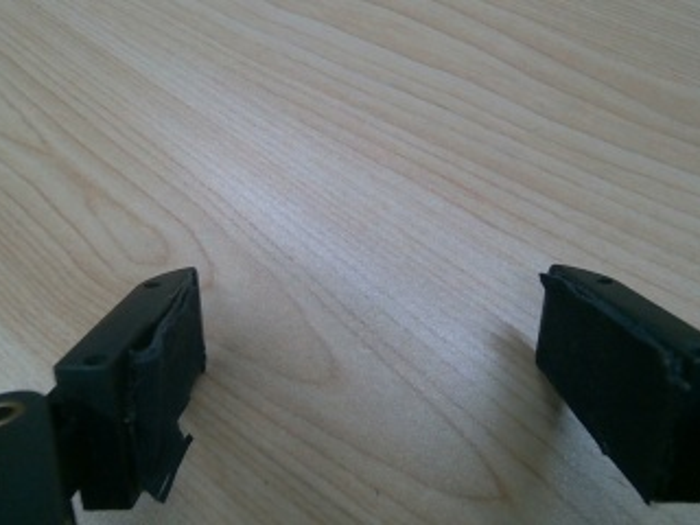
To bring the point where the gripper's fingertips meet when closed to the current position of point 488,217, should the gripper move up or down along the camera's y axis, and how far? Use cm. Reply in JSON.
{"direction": "up", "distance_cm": 1.8}

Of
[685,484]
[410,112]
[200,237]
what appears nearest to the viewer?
[685,484]

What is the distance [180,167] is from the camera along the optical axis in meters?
0.13

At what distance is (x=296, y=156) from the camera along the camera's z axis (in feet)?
0.44

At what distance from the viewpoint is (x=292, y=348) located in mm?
106

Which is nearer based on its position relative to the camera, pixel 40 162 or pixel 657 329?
pixel 657 329

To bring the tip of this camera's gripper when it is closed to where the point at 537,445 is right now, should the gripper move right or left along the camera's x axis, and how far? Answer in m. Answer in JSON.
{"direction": "right", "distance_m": 0.034}

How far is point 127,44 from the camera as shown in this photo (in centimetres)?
15.4

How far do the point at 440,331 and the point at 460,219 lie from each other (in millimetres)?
32

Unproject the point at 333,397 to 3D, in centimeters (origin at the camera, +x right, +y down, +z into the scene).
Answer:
(-0.4, 2.9, 10.1)

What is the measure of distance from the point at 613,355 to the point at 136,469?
0.231 feet

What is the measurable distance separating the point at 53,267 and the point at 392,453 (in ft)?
0.30

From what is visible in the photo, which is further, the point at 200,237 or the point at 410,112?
the point at 410,112

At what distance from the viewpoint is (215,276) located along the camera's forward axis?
0.11m

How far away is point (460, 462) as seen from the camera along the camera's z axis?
0.313ft

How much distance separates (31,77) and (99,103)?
2.7cm

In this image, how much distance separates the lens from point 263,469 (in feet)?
0.31

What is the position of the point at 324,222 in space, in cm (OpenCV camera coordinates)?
(-0.7, -1.0, 12.3)

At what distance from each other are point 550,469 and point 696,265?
66 mm

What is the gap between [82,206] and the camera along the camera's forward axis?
0.12 metres

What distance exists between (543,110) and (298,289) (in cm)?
9.4

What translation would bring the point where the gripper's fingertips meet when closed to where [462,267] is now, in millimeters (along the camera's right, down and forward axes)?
(23, -5, 5)

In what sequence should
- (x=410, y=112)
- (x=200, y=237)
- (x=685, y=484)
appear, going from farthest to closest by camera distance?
1. (x=410, y=112)
2. (x=200, y=237)
3. (x=685, y=484)

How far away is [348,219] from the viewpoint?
0.12m

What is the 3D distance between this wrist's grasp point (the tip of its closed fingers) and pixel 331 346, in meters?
0.02

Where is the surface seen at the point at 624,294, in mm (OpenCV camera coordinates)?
(44, 5, 78)

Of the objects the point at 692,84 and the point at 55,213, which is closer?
the point at 55,213
